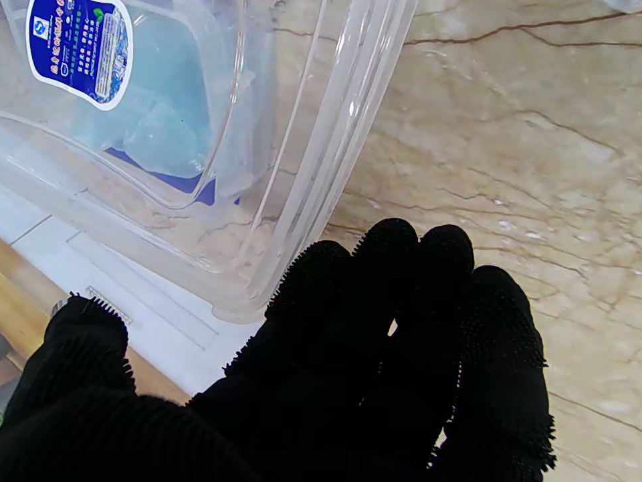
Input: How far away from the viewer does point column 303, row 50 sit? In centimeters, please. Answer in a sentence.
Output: The distance between the lens and point column 303, row 50 is 21.7 centimeters.
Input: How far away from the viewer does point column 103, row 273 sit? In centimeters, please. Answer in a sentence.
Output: The distance between the lens and point column 103, row 273 is 44.1 centimeters.
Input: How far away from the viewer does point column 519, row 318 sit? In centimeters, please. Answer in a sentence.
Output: The distance between the lens and point column 519, row 318 is 10.2 centimeters.
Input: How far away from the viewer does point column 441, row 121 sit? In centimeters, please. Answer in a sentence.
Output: The distance between the lens and point column 441, row 121 is 20.6 centimeters.
